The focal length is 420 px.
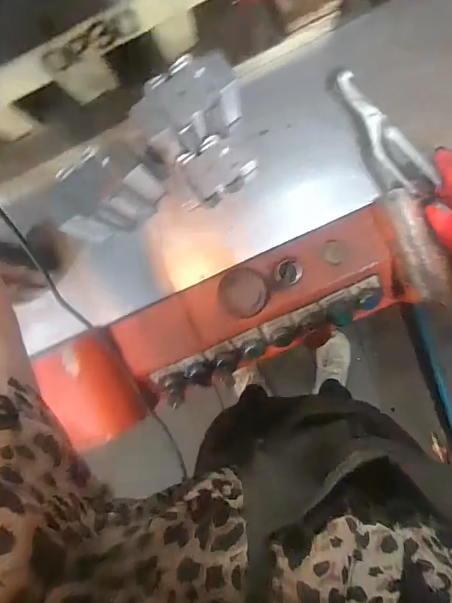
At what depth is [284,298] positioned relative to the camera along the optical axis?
505 mm

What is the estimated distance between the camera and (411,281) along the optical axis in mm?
485

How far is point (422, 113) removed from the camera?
737 millimetres

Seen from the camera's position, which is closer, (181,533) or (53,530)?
(53,530)

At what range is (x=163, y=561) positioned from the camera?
0.209 m

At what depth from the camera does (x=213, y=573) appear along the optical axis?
0.214 m

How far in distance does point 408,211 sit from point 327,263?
104 millimetres

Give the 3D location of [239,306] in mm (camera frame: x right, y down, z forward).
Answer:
(16, 6, 498)

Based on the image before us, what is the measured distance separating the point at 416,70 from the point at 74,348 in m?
0.715

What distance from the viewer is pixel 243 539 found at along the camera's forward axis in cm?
23.3

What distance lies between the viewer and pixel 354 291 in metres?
0.510

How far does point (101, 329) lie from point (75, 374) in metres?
0.062

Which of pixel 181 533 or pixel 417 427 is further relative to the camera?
pixel 417 427

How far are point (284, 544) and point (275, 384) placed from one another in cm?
110.4

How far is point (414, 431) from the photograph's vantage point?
4.303 ft

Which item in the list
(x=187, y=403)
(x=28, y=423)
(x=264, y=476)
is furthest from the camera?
(x=187, y=403)

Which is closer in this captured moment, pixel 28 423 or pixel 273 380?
pixel 28 423

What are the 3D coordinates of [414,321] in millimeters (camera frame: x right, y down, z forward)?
(589, 61, 1298)

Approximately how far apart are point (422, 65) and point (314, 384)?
85.1 centimetres

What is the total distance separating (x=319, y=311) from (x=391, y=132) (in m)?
0.215

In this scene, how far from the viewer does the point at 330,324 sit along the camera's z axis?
0.536 metres

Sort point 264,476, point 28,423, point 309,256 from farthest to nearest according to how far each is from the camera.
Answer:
point 309,256 → point 264,476 → point 28,423

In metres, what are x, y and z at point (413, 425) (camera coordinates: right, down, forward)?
(0.590, 0.390, 1.311)
